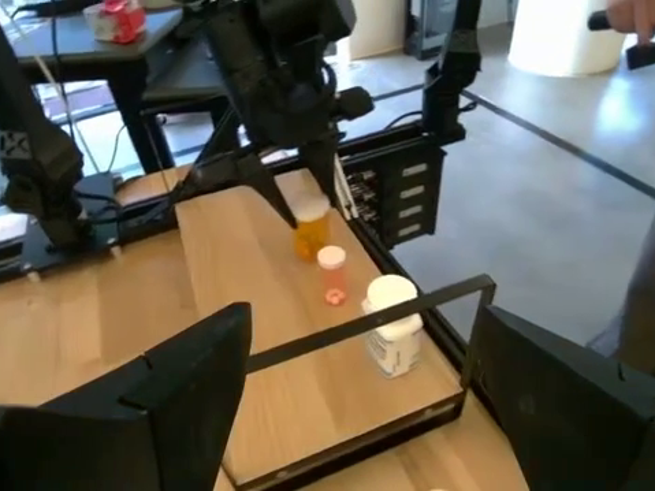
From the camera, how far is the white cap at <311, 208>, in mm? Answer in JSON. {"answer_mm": 467}
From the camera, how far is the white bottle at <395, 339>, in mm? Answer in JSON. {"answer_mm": 354}
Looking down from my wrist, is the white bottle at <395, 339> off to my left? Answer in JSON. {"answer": false}
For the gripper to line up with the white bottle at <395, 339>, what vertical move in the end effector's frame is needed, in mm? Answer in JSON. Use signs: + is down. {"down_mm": 134}
